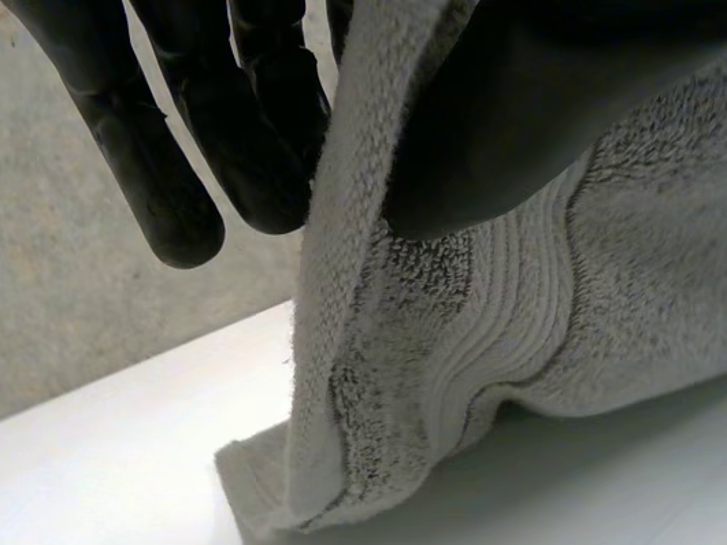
camera to the point at (147,396) distance pls
Use inches. Tell me briefly.
About 21.4 in from the camera.
Distance of the point at (18,248) from camera < 10 in? (yes/no)
No
Can you tell how far the point at (104,173) is from the camera (inches)? Tell me briefly.
The camera is 23.4 in from the point at (104,173).
Which of the point at (23,238) and the point at (236,245) is at the front, depth-wise? Tell me briefly.
Looks like the point at (23,238).
